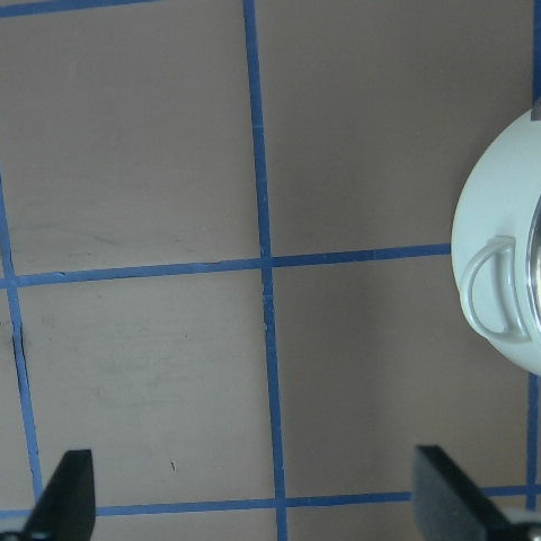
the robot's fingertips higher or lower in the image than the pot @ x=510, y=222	lower
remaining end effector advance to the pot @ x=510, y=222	7.8in
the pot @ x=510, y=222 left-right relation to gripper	right
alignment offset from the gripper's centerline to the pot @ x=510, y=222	7.5in right, 2.8in up
